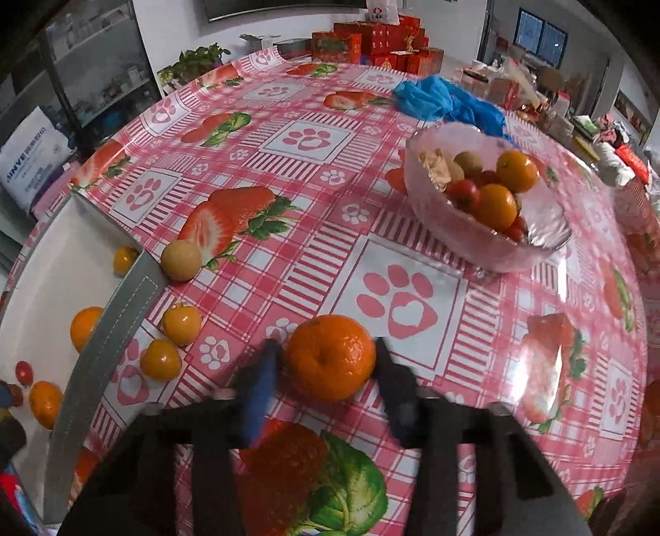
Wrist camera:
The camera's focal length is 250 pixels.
how far away is the fruit bowl seen at (486, 248) from the tangerine seen at (331, 352) 9.8 centimeters
Edge to edge, how wide is the tangerine seen at (331, 352)? 3.7 centimeters
